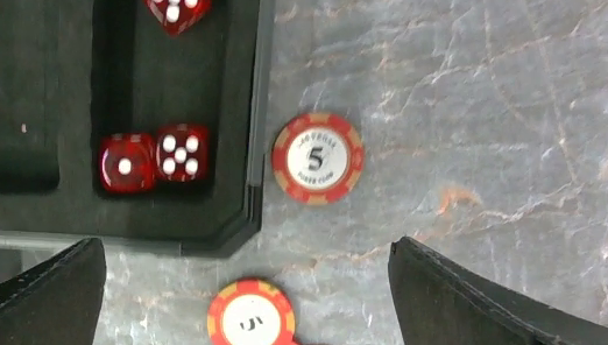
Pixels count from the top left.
How far is the surface at <21, 111> from the surface at <15, 98>? 0.5 centimeters
please estimate depth for the surface at <436, 134> 22.9 centimeters
What's the range from the camera to the surface at <256, 184>? 16.8 centimeters
the surface at <343, 174> or the surface at <212, 22> nearer to camera The surface at <212, 22>
What's the depth of the surface at <62, 226> in this frame? 15.9 centimeters
Is the separation between the surface at <21, 111> and the camera under 29 centimeters? Answer yes or no. Yes
Can you measure the surface at <436, 134> to the surface at <212, 22>? 11.0 centimeters
In this picture, how far from the camera is the surface at <15, 98>? 17.0 centimeters
